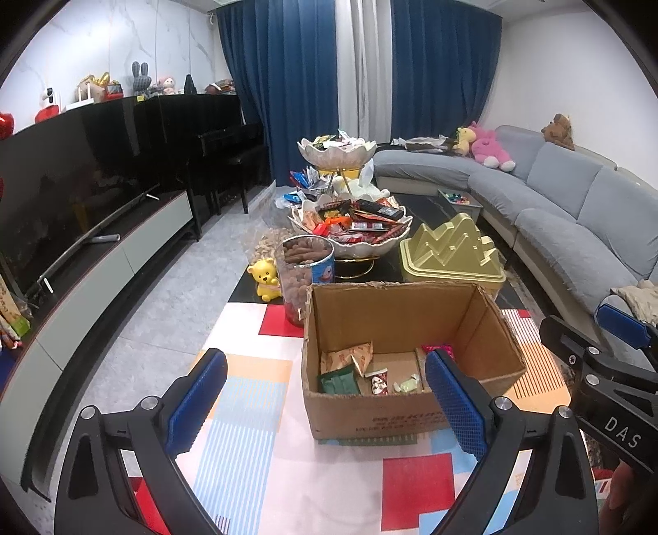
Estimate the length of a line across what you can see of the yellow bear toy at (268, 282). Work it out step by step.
True size: about 8.6 cm
Edge pixels: (258, 260), (275, 298)
Size in the image = sqrt((275 - 258)^2 + (298 - 260)^2) = 42 px
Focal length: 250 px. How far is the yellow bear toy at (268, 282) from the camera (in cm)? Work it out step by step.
Depth = focal length * true size / size in the image = 250 * 8.6 / 42 = 51.2 cm
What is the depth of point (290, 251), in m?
0.454
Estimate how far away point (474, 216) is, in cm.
153.3
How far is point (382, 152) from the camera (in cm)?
184.8
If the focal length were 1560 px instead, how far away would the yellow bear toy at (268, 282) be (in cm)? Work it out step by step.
Depth = focal length * true size / size in the image = 1560 * 8.6 / 42 = 319.4 cm
